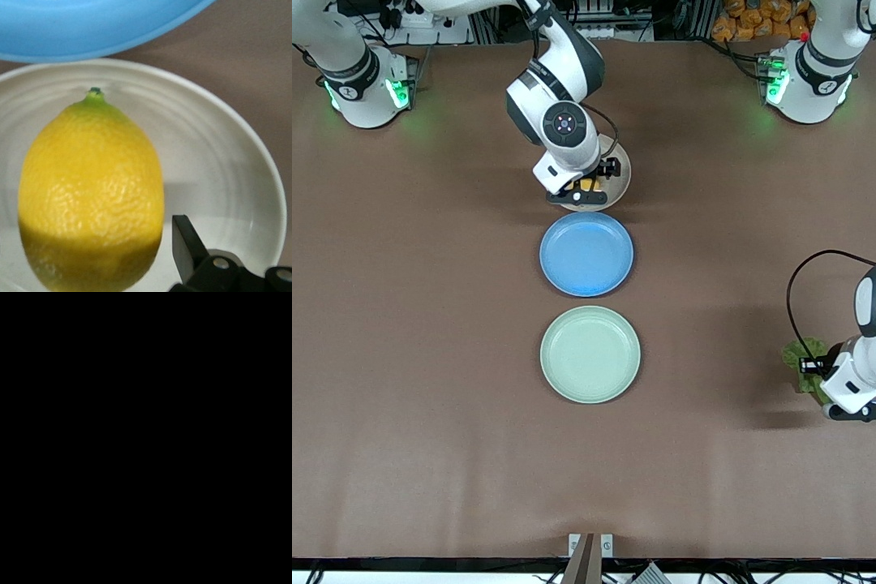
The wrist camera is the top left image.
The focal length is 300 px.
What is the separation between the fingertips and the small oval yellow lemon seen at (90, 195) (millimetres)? 61 millimetres
